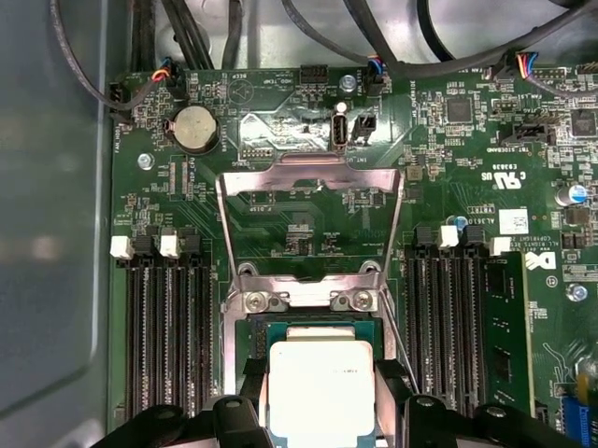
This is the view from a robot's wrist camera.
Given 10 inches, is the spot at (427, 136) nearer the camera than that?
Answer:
yes
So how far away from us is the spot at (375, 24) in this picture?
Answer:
5.3 inches
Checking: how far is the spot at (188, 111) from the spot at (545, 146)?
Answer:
6.5 inches
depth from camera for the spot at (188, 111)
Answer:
6.6 inches
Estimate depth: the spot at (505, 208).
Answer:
6.6 inches
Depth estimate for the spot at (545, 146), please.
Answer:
6.7 inches
